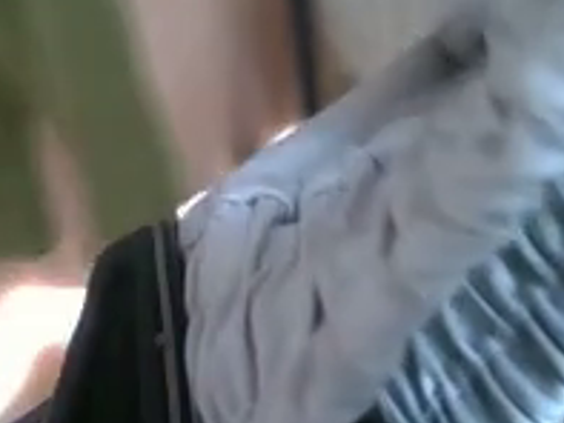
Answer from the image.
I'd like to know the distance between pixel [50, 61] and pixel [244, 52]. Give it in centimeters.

About 62.4 cm.

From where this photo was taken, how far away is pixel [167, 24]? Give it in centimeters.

About 94.4 cm.

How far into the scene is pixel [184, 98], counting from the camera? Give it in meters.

About 1.016 m.

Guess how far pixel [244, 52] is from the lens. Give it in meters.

About 1.026 m.

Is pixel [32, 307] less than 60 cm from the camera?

No.

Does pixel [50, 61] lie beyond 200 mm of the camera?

Yes.

